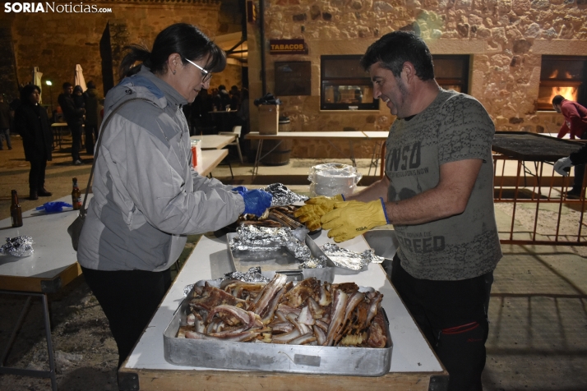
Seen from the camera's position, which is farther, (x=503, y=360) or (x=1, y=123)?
(x=1, y=123)

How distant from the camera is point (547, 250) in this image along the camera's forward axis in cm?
540

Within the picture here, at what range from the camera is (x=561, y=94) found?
35.0 feet

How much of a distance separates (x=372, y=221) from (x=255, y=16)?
29.7ft

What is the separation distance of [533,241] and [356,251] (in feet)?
11.5

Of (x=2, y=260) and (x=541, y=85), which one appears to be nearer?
(x=2, y=260)

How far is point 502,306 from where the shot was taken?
405 centimetres

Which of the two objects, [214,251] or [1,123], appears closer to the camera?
[214,251]

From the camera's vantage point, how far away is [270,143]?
9938mm

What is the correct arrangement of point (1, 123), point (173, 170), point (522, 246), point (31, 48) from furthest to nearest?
point (31, 48) → point (1, 123) → point (522, 246) → point (173, 170)

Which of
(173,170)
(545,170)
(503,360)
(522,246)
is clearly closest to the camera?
(173,170)

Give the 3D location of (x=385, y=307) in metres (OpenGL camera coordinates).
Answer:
(0.42, -0.51, -1.95)

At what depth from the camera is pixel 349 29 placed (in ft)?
33.2

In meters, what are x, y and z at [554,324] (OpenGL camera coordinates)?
(2.28, -1.13, -3.77)

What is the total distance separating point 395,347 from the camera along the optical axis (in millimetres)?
1626

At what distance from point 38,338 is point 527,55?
11.2 m

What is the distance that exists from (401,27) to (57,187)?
8269 mm

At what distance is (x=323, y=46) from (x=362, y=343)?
31.3 feet

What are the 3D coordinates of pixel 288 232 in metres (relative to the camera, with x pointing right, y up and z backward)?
(-0.03, -0.23, -2.68)

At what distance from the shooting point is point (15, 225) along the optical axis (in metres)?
3.37

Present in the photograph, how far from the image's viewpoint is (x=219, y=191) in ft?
6.63

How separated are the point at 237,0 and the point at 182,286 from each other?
50.7 feet

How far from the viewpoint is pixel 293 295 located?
1.75 m
